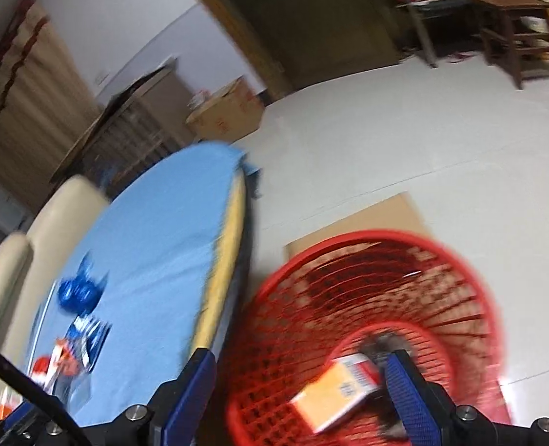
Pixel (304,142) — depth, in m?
1.713 metres
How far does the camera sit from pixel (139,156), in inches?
87.7 inches
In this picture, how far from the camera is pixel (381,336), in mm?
312 millimetres
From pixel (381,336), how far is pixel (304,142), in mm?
1527 millimetres
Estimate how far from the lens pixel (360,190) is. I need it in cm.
118.9 centimetres
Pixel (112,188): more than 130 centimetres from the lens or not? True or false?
true
